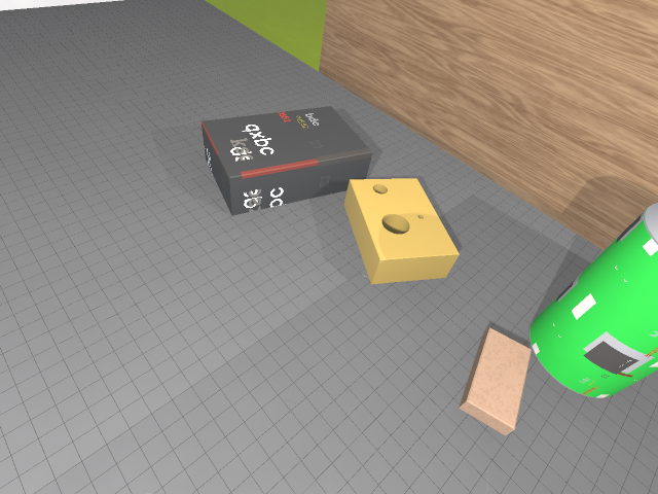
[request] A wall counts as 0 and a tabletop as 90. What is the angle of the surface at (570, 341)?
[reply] Around 0 deg
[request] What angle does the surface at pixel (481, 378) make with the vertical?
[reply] Around 89 deg
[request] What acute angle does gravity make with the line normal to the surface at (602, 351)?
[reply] Around 90 deg
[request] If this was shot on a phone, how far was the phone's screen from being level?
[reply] Around 43 deg
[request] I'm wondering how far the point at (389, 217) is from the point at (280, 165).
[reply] Around 0.099 m
